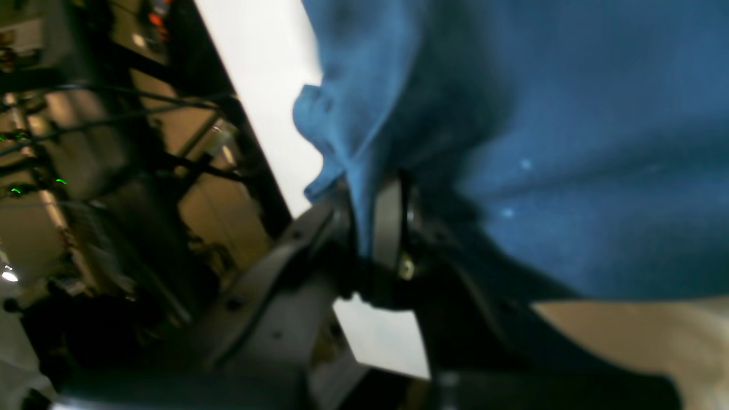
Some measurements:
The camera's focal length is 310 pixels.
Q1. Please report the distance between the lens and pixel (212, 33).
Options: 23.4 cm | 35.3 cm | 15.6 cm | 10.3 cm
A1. 35.3 cm

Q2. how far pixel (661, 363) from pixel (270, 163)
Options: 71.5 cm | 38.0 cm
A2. 38.0 cm

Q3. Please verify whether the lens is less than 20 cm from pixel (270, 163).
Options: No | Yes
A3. No

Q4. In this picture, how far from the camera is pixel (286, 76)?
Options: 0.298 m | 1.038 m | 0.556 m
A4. 0.298 m

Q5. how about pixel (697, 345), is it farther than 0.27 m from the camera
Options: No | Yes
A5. No

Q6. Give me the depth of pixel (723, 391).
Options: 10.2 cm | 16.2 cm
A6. 16.2 cm

